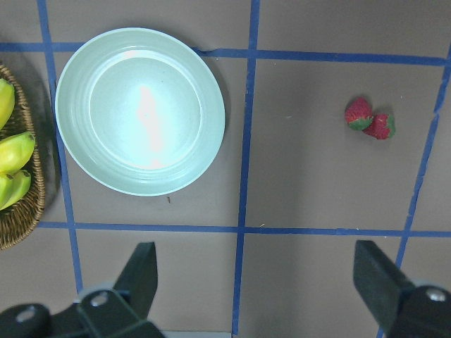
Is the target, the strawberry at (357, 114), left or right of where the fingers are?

right

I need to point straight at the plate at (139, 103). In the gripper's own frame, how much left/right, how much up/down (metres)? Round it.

left: 0.13m / up: 0.06m

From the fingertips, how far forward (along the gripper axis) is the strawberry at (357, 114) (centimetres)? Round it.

25cm

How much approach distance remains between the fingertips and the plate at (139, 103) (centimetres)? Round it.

25cm

